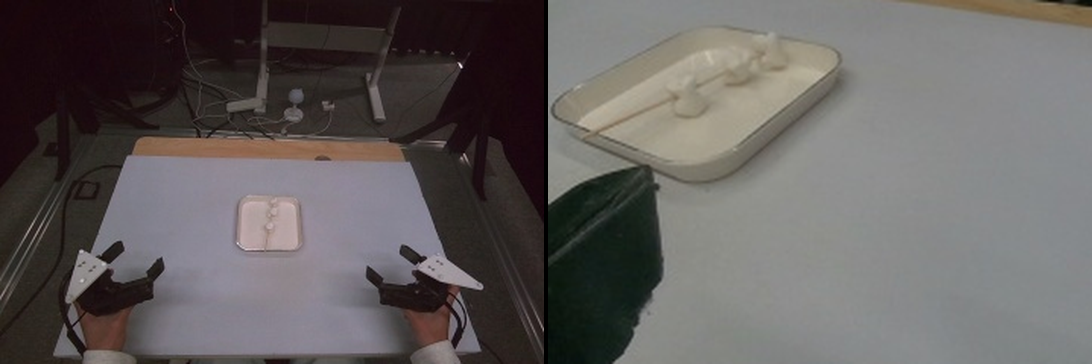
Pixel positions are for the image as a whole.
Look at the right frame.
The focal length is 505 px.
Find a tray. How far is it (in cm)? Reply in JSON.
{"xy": [792, 107], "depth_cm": 29.7}
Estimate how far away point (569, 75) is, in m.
0.39
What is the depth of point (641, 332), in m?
0.20
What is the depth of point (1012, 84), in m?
0.33
